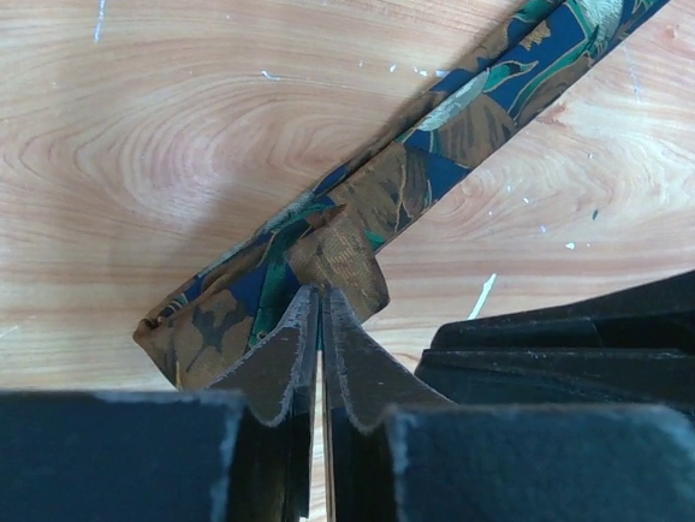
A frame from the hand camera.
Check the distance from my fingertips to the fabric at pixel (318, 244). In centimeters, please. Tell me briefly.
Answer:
It measures 1.5 cm.
